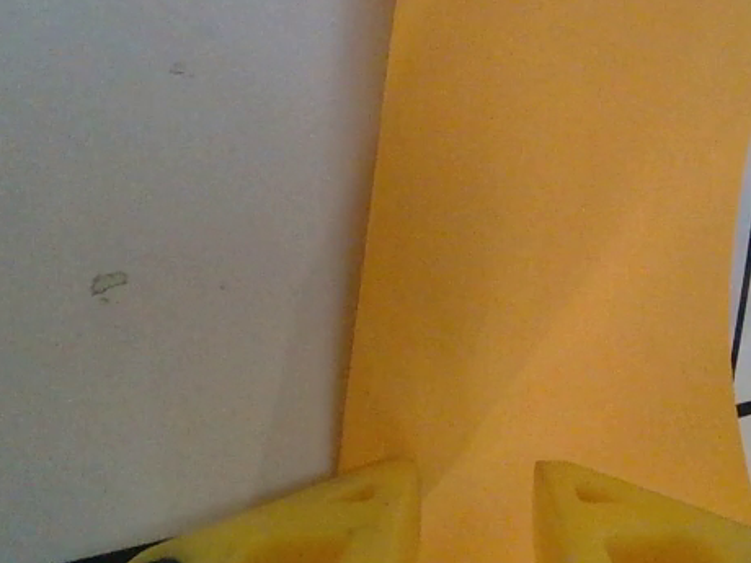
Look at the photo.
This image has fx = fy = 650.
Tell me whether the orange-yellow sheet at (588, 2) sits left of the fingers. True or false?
false
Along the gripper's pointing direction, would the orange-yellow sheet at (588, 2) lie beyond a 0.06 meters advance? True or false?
false
